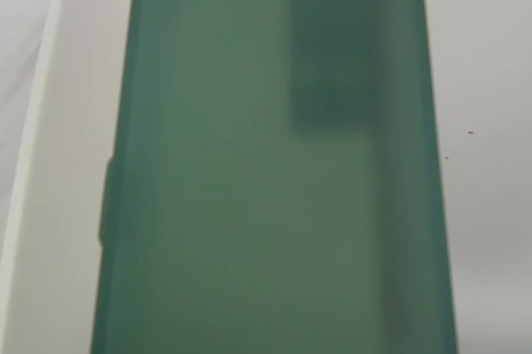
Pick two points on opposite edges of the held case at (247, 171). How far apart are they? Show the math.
Physical size ≈ 6.9 cm
Edge pixels: (107, 171), (439, 171)
Size in pixels = 439 - 107 = 332 px
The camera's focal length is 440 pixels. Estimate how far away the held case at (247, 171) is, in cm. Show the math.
Depth = focal length · physical size / size in pixels = 440 · 6.9 / 332 = 9.1 cm
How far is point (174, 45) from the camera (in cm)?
10.1
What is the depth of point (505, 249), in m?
0.173
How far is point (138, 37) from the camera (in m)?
0.102
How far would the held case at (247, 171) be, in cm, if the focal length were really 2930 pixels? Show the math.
Depth = focal length · physical size / size in pixels = 2930 · 6.9 / 332 = 60.9 cm
